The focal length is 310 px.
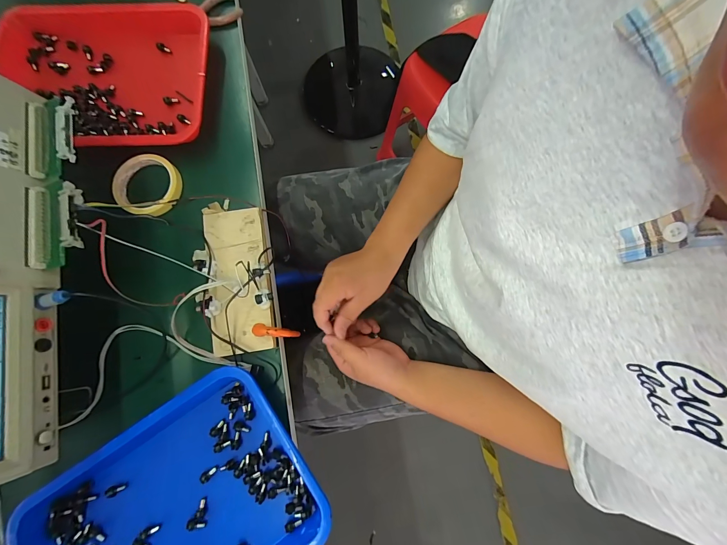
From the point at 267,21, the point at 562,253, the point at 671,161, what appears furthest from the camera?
the point at 267,21

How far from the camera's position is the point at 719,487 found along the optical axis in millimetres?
196

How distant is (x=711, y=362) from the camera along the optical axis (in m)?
0.178

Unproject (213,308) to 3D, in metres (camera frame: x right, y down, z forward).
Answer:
(-0.199, 0.048, 0.410)

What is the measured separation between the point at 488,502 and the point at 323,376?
1.118 m

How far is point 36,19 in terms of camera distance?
491 millimetres

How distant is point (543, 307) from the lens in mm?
264

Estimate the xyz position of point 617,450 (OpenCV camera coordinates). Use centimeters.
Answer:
(20.9, 14.7, 25.5)

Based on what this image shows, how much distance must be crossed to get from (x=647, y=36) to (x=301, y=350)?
0.498m

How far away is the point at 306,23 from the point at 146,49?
1.029 meters

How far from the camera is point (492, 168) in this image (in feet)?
0.963

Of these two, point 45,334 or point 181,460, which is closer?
point 45,334

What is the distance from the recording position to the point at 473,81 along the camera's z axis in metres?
0.322

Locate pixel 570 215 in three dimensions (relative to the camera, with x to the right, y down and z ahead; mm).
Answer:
(160, -44, 239)

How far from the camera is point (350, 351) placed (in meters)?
0.418

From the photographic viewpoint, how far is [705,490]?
20.3 centimetres

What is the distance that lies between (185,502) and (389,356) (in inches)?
12.34

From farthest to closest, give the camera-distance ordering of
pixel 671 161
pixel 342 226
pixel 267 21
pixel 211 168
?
pixel 267 21, pixel 211 168, pixel 342 226, pixel 671 161

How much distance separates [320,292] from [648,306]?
1.031 feet

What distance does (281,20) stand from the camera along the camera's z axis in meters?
1.200

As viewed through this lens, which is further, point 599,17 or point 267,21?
point 267,21

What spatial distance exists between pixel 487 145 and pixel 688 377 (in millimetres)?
228

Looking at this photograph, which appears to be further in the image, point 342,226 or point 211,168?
point 211,168
